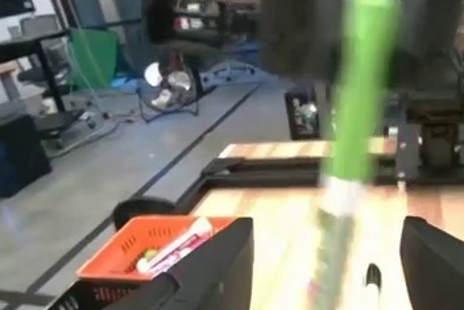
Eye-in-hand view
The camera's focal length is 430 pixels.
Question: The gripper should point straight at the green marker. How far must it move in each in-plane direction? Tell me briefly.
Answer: 9 mm right and 56 mm up, roughly.

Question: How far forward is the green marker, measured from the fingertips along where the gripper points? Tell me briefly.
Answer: About 11 mm, forward only.

